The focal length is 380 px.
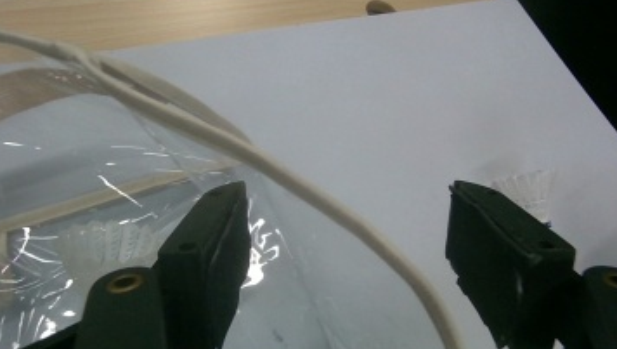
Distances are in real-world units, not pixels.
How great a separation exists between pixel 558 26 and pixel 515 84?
30.6 centimetres

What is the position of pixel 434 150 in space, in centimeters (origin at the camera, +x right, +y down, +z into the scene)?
(14.2, -2.7, 42.4)

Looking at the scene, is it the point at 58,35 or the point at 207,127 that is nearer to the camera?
the point at 207,127

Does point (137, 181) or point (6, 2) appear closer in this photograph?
point (137, 181)

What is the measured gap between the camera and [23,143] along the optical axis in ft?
0.98

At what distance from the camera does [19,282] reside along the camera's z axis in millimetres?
261

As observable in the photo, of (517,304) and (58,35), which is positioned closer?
(517,304)

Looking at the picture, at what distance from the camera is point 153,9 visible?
0.41 metres

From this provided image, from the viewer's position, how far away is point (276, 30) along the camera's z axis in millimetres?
424

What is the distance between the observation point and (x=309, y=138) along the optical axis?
0.38 meters

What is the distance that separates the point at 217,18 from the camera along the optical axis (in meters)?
0.43

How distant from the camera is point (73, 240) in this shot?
0.28 m

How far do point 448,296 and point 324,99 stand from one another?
234mm

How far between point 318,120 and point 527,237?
33.1 centimetres

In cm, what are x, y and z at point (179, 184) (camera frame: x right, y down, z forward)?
(-11.0, 0.9, 32.2)

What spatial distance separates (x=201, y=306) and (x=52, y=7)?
43.2 cm

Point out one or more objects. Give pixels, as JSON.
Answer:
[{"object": "cord handle", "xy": [359, 230]}]

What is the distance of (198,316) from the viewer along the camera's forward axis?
67 millimetres
